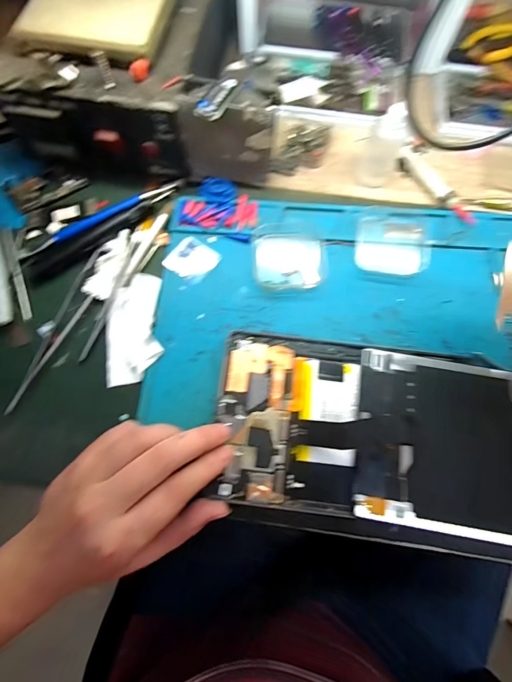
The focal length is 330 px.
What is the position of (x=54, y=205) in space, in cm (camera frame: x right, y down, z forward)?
(-19.9, -13.5, 32.4)

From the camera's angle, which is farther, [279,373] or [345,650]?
[345,650]

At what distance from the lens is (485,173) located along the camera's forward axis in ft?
1.130

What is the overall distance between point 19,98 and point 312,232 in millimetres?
271

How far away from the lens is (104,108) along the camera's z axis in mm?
258

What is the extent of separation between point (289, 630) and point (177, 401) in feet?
1.041

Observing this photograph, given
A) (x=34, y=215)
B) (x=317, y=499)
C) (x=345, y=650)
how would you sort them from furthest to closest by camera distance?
(x=345, y=650), (x=34, y=215), (x=317, y=499)

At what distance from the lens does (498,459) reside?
0.257 meters

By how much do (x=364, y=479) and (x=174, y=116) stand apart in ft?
1.048

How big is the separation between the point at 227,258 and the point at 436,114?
0.973 feet

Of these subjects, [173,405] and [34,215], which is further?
[34,215]

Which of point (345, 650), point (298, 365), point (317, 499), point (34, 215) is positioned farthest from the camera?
point (345, 650)

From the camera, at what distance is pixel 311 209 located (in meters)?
0.324

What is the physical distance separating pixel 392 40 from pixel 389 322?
35.2 cm

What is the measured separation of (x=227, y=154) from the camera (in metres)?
0.302

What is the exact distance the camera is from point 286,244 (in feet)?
1.013

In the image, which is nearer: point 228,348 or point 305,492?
point 305,492

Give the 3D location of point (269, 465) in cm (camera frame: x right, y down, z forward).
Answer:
(1.0, 9.1, 25.6)

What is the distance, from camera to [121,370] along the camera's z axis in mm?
281

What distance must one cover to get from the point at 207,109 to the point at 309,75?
0.220 m

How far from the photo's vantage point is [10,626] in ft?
0.770

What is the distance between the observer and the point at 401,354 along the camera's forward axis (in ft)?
0.906

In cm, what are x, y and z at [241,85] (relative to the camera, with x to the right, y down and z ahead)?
(-1.2, -20.7, 25.4)
